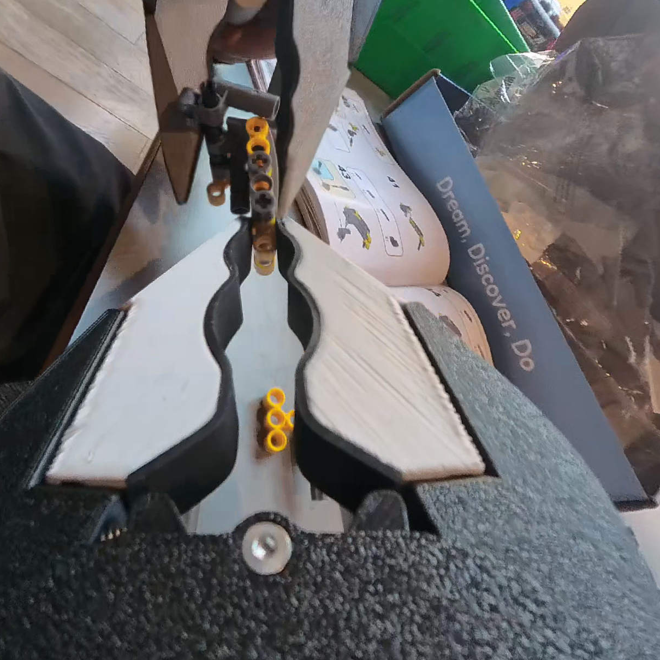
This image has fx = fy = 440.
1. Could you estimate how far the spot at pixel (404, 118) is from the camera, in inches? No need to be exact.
14 in
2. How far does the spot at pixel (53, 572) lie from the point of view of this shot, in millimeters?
50 mm
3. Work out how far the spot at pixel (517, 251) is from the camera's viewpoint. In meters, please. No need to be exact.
0.31 m
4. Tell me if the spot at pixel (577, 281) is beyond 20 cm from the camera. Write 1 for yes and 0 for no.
1
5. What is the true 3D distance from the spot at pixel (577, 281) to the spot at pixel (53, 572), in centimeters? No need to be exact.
36 cm
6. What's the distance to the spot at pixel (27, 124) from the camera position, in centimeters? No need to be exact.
23 cm
